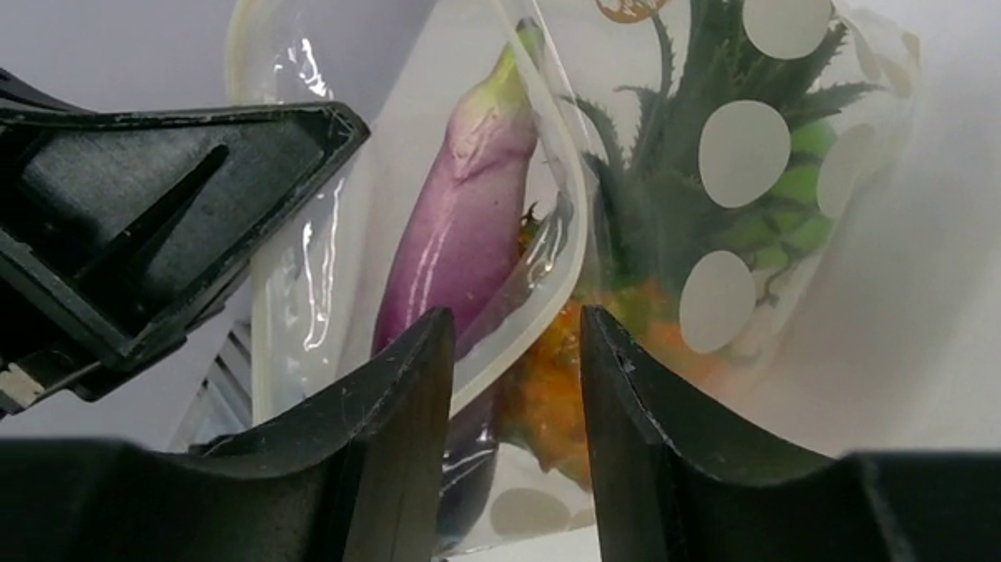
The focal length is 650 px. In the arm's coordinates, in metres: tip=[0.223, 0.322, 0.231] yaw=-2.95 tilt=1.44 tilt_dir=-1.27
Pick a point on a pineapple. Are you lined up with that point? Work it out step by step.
Pineapple: pixel (655, 220)
Going straight down, the gripper lands at: (821, 461)
Gap right in the image ≈ 0.018 m, after correcting for the viewing angle (in raw pixels, the point is left of the landing spot)
Gap up in the image ≈ 0.037 m
Image right, in the arm's axes = (cos(yaw), sin(yaw)) = (cos(-2.95), sin(-2.95)) = (-0.982, -0.190)
Image up, in the arm's axes = (-sin(yaw), cos(yaw)) = (0.190, -0.982)
Move = gap right × image right + gap up × image up = 0.018 × (-0.982, -0.190) + 0.037 × (0.190, -0.982) = (-0.011, -0.040) m
Goal = tip + move = (0.223, 0.322) + (-0.011, -0.040) = (0.212, 0.282) m
Distance to move = √((-0.011)² + (-0.040)²) = 0.041 m
Lined up (within 0.02 m)? 0.041 ≥ 0.02, so no
